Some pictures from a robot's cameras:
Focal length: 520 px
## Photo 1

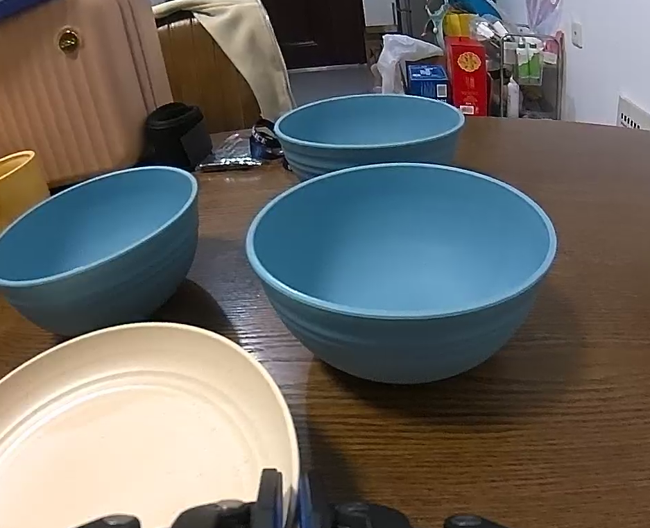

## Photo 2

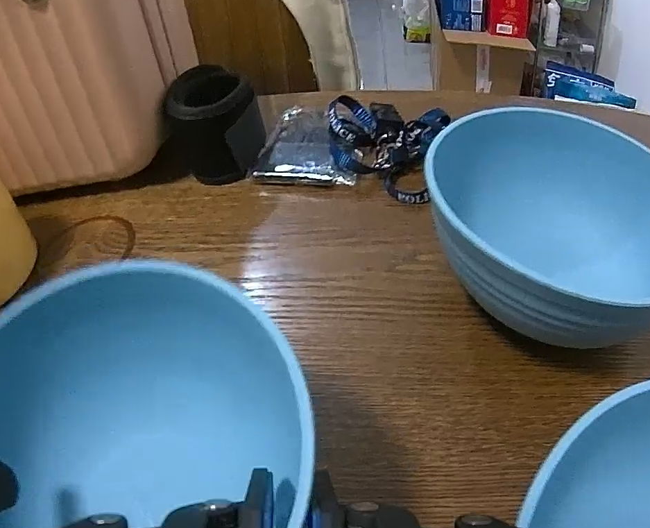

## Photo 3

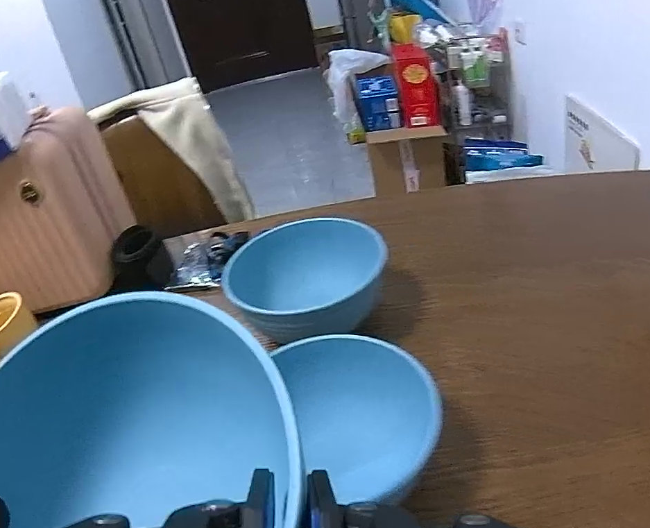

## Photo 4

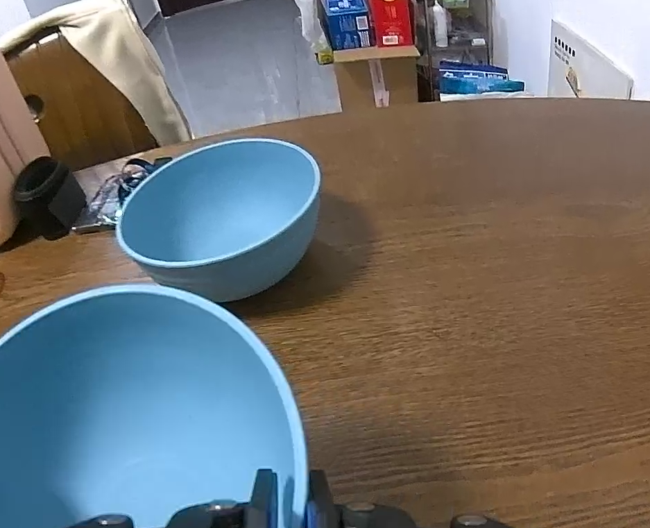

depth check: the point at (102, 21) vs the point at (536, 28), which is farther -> The point at (536, 28)
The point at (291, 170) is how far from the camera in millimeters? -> 394 millimeters
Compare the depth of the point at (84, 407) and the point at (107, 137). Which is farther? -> The point at (107, 137)
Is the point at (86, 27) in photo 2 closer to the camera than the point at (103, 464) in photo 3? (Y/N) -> N
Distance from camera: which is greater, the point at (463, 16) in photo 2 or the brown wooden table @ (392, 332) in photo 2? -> The point at (463, 16) in photo 2
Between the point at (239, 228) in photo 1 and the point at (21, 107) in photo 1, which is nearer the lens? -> The point at (239, 228) in photo 1
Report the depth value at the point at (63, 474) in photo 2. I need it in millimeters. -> 166 millimeters
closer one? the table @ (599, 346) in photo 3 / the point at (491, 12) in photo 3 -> The table @ (599, 346) in photo 3
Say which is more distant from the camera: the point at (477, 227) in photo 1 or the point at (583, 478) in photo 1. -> The point at (477, 227) in photo 1
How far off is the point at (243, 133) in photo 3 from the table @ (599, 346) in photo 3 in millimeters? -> 3347 millimeters
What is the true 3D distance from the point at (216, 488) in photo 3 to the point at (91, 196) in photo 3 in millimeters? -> 509 millimeters
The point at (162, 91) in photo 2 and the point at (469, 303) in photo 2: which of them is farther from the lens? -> The point at (162, 91) in photo 2
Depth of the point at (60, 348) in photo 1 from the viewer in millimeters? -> 216 millimeters
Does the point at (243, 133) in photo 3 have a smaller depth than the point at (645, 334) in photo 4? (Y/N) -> N
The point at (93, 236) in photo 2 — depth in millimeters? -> 341 millimeters
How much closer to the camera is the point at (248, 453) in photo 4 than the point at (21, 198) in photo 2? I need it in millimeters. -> 229 millimeters
